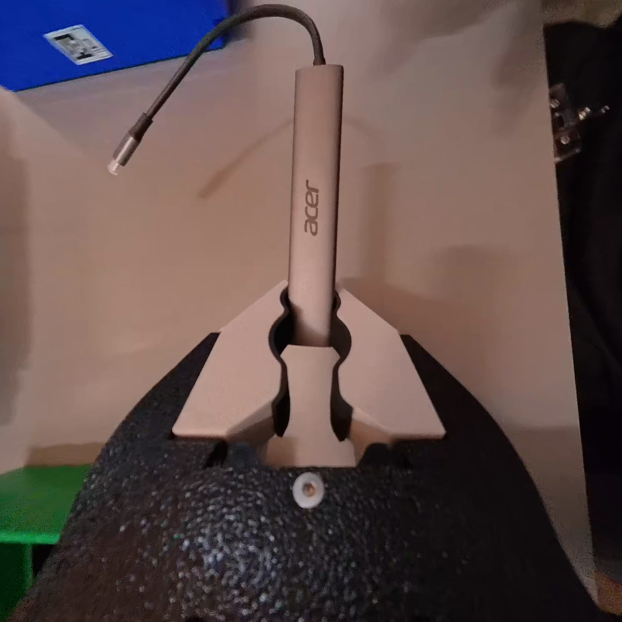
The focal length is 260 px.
The depth at the blue bin @ (118,37) is 24 centimeters.
In this image, the depth of the slim grey metal adapter bar @ (316,188) is roughly 11 centimeters.
From the camera's viewpoint, the closer of the small metal plug @ (126,148) and the point at (191,39) is the small metal plug @ (126,148).
